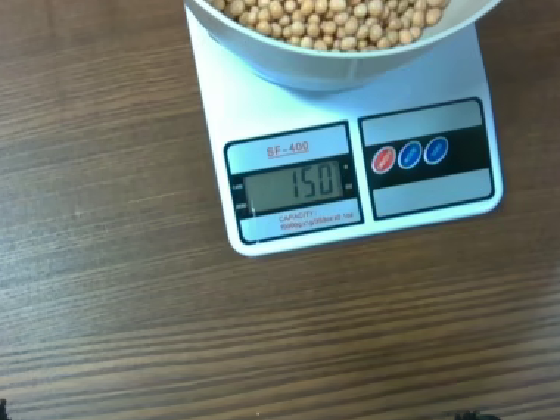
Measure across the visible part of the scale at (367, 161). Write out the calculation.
Real size ≈ 15.1 cm
Edges: (210, 135), (487, 85)
Size in the image = √((487 - 210)² + (135 - 85)²) = 281 px
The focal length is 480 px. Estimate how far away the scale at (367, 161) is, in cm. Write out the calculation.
Distance = focal length · real size / size in the image = 480 · 15.1 / 281 = 25.8 cm
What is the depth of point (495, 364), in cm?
27.1
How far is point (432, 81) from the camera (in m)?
0.254
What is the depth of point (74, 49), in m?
0.281
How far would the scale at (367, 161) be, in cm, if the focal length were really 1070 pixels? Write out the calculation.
Distance = focal length · real size / size in the image = 1070 · 15.1 / 281 = 57.5 cm
